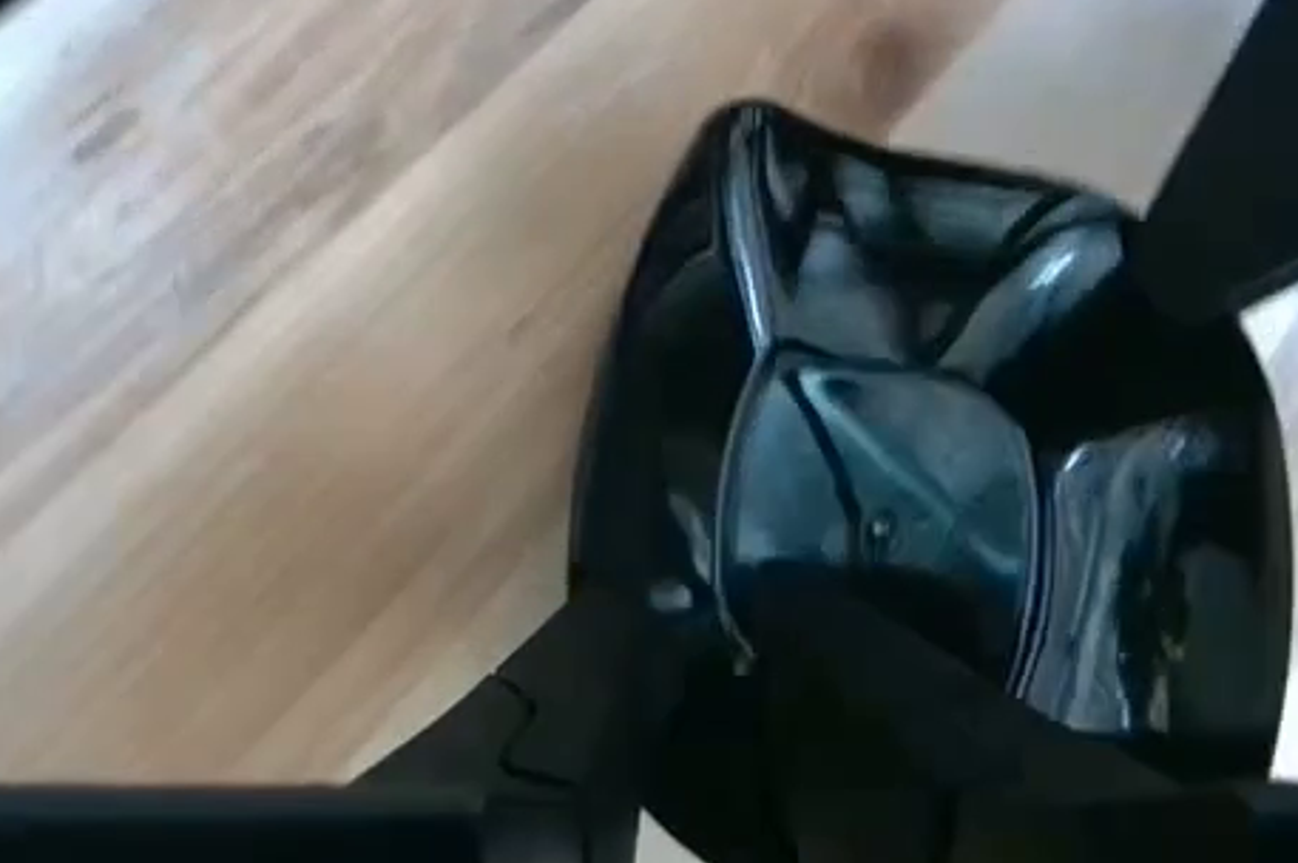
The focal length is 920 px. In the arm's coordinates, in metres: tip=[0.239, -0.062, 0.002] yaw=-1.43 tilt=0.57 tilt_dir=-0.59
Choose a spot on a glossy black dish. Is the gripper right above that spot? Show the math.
Glossy black dish: at (958, 537)
Going straight down, the gripper lands at: (653, 596)
Error right in the picture ≈ 0.022 m
Error up in the picture ≈ 0.008 m
Picture right, in the arm's axes = (cos(yaw), sin(yaw)) = (cos(-1.43), sin(-1.43)) = (0.140, -0.990)
Picture up, in the arm's axes = (-sin(yaw), cos(yaw)) = (0.990, 0.140)
Move = error right × picture right + error up × picture up = 0.022 × (0.140, -0.990) + 0.008 × (0.990, 0.140) = (0.011, -0.021) m
Goal = tip + move = (0.239, -0.062) + (0.011, -0.021) = (0.250, -0.083) m
Distance to move = √(0.011² + (-0.021)²) = 0.024 m
Lined up (within 0.02 m)? 0.024 ≥ 0.02, so no
